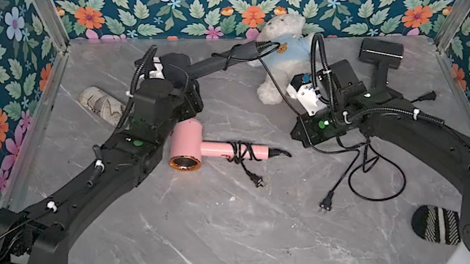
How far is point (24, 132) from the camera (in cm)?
107.7
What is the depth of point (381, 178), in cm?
94.2
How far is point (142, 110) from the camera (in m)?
0.650
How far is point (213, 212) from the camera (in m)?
0.898
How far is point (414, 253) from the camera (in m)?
0.840
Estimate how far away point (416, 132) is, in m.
0.584
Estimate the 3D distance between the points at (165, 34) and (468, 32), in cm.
89.7
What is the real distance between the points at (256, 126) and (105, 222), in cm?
42.2
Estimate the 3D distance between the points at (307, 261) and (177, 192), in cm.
32.2
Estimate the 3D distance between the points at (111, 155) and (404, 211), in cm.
66.2
